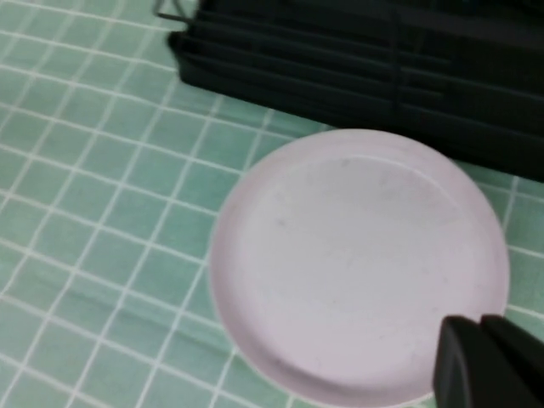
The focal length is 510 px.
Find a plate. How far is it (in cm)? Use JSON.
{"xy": [357, 264], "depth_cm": 36.2}
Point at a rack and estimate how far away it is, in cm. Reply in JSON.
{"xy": [340, 76], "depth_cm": 41.8}
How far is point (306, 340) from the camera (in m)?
0.347
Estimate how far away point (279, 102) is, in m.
0.421
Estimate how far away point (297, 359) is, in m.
0.343
